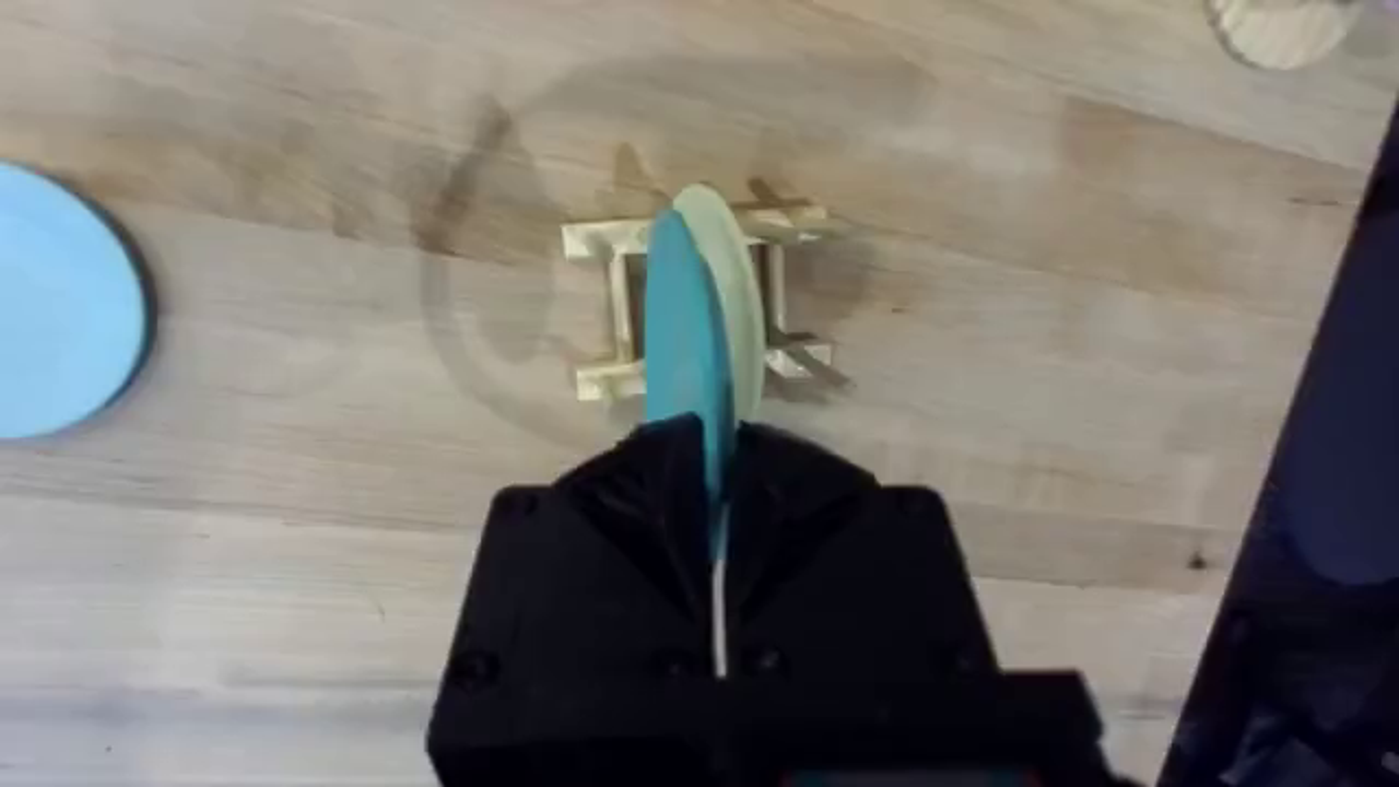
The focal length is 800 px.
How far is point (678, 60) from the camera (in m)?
0.366
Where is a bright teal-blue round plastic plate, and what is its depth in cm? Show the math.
Position in the image: (75, 309)
Opposite edges: (75, 197), (75, 423)
Span in the image = 423 - 197 = 226 px
True span ≈ 9.4 cm
Depth = focal length · true span / span in the image = 800 · 9.4 / 226 = 33.3 cm
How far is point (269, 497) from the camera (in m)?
0.371
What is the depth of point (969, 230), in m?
0.418
